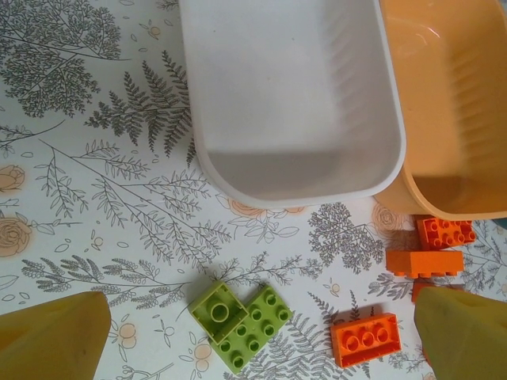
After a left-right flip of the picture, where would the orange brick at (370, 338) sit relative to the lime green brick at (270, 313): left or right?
left
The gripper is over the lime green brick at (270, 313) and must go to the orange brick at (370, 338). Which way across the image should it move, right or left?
right
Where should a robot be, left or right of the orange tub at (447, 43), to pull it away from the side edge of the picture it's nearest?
left
